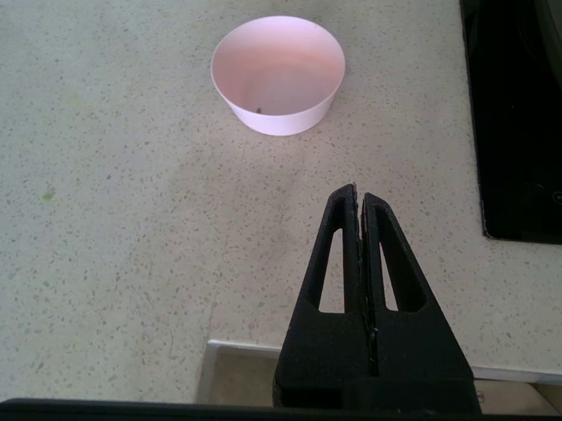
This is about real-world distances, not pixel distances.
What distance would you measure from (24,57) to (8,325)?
0.279 metres

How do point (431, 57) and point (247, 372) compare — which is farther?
point (431, 57)

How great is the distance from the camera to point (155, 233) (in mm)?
323

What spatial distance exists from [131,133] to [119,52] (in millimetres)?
108

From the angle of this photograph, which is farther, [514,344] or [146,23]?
[146,23]

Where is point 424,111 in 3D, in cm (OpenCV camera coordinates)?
(13.8, -9.6, 35.7)

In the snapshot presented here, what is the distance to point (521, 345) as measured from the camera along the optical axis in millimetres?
259

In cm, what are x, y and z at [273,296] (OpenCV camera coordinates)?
(-0.5, 6.5, 29.3)

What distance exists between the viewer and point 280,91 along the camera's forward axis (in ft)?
1.243

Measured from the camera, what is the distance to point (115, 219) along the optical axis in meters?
0.331

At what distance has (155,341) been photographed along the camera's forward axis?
287mm

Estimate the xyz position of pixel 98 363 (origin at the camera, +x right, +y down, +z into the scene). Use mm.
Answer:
(-130, 110, 284)

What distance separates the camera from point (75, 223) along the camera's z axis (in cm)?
33.3

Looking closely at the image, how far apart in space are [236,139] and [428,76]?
20.4cm

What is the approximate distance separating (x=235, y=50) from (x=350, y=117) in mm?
128

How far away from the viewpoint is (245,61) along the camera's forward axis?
387 mm

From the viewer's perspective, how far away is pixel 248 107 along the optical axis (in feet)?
1.213

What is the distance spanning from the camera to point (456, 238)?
0.297 metres

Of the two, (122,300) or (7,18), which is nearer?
(122,300)

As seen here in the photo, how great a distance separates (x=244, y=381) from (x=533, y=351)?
209 mm

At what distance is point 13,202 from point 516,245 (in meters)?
0.421
